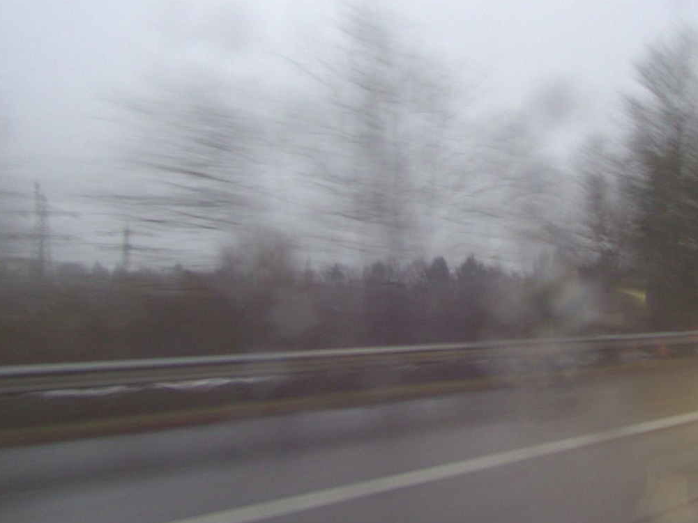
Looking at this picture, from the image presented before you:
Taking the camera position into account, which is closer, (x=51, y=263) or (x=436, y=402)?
(x=436, y=402)

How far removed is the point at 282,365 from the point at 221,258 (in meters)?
3.79

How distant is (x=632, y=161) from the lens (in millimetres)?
24857

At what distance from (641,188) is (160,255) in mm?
17180

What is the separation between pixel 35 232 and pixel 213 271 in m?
3.65

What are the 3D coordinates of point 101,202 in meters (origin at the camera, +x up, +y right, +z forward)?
(1.01, -4.45, 13.09)

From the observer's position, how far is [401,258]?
19.0m

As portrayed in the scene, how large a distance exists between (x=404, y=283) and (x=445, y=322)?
8.22 ft

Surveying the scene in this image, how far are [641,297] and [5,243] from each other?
63.6ft

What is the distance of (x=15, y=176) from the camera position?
38.5ft

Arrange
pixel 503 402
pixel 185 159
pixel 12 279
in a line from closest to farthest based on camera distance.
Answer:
pixel 503 402 < pixel 12 279 < pixel 185 159

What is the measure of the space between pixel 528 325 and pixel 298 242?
23.8 ft

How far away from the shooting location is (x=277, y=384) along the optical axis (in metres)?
14.3

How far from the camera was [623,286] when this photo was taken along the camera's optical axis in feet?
76.7

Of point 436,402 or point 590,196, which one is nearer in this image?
point 436,402

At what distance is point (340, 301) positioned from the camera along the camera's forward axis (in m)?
15.1

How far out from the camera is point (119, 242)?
1483cm

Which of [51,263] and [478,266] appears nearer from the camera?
[51,263]

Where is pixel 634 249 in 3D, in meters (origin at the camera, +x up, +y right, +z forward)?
(0.47, 11.43, 26.82)

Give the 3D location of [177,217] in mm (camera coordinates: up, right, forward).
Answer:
(731, -2991, 12561)

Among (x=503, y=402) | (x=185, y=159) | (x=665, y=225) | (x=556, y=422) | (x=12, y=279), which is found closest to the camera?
(x=503, y=402)

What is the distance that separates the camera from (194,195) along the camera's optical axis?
1424cm

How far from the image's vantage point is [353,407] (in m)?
10.1
